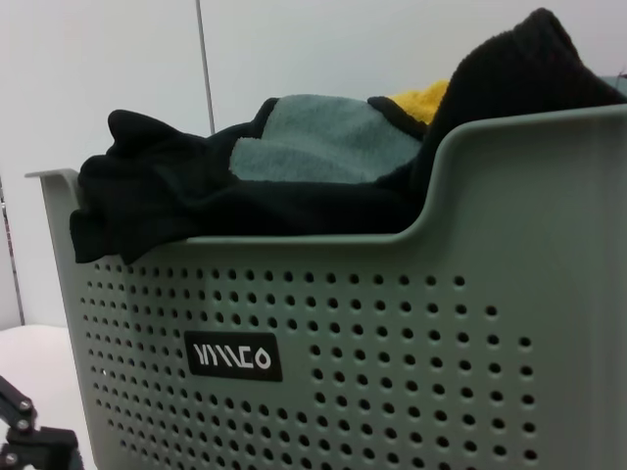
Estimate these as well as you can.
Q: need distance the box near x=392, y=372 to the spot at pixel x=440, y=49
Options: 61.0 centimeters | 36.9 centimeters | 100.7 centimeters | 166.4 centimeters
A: 36.9 centimeters
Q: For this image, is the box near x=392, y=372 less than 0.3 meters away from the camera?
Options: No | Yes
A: Yes
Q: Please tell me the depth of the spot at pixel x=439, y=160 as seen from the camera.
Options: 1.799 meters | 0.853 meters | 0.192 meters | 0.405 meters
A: 0.192 meters
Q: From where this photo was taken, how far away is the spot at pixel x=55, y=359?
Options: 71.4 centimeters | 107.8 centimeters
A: 71.4 centimeters
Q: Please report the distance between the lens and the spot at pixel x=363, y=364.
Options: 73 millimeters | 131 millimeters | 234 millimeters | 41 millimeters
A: 234 millimeters
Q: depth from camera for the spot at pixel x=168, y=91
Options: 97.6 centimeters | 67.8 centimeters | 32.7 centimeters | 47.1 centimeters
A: 67.8 centimeters
